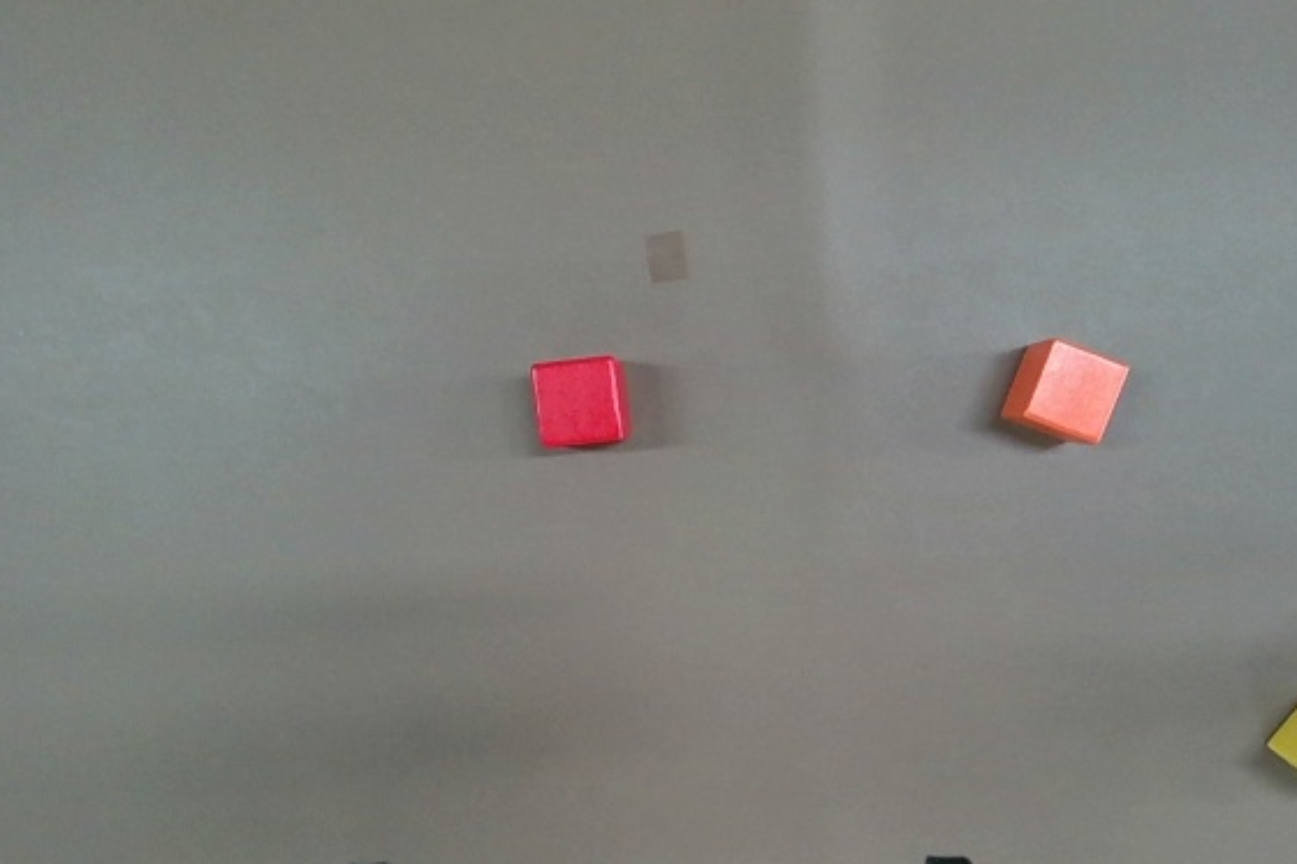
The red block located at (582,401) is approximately 5.4 centimetres in width.
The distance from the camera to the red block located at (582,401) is 52.6 centimetres.
